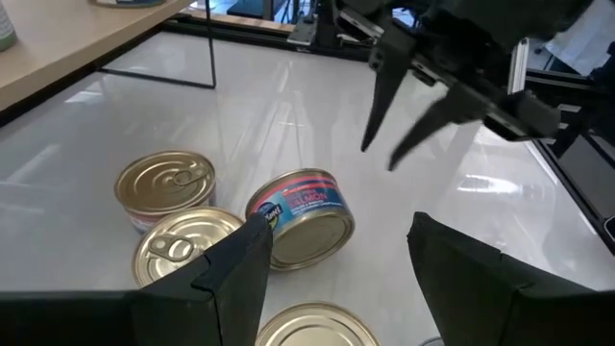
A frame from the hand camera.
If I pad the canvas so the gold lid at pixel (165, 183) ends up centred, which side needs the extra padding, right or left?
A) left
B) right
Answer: A) left
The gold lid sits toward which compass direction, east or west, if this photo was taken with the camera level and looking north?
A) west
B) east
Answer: A) west
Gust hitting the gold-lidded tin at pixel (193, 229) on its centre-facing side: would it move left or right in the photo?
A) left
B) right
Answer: A) left
